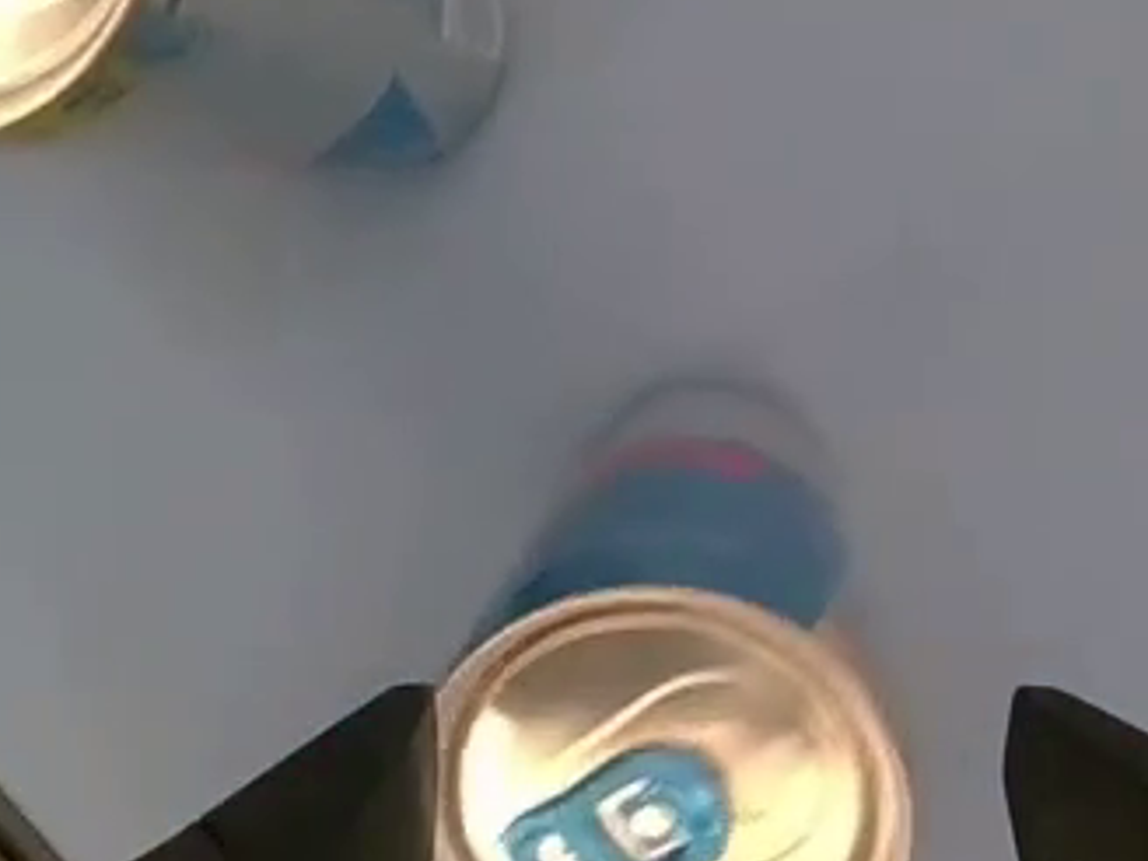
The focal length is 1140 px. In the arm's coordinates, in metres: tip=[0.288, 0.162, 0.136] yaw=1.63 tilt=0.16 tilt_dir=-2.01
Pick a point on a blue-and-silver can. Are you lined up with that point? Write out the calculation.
Blue-and-silver can: pixel (673, 806)
Going straight down, the gripper lands at: (738, 717)
Error right in the picture ≈ -0.007 m
Error up in the picture ≈ -0.010 m
Picture right, in the arm's axes = (cos(yaw), sin(yaw)) = (cos(1.63), sin(1.63)) = (-0.059, 0.998)
Picture up, in the arm's axes = (-sin(yaw), cos(yaw)) = (-0.998, -0.059)
Move = error right × picture right + error up × picture up = -0.007 × (-0.059, 0.998) + (-0.010) × (-0.998, -0.059) = (0.010, -0.006) m
Target = tip + move = (0.288, 0.162) + (0.010, -0.006) = (0.298, 0.156) m
Distance to move = √(0.010² + (-0.006)²) = 0.012 m
Lined up (within 0.02 m)? 0.012 < 0.02, so yes
